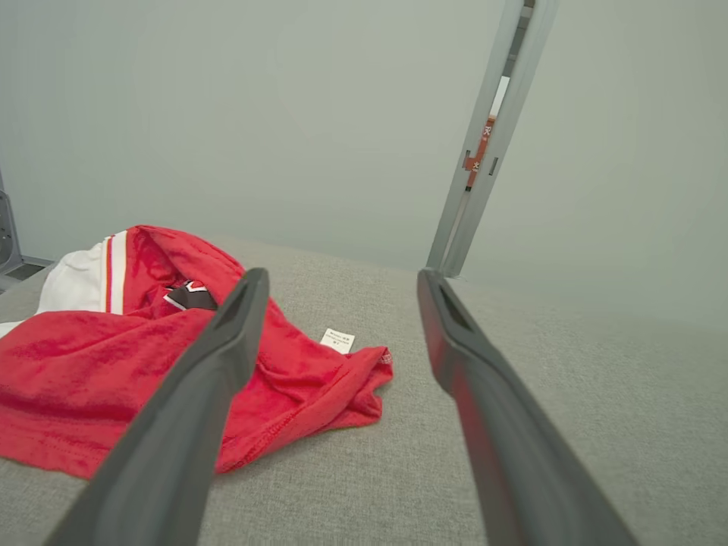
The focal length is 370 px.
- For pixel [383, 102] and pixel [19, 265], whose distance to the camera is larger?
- pixel [19, 265]
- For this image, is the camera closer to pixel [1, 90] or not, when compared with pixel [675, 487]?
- no
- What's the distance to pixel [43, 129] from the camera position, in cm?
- 71 cm
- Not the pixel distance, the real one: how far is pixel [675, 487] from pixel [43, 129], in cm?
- 111 cm
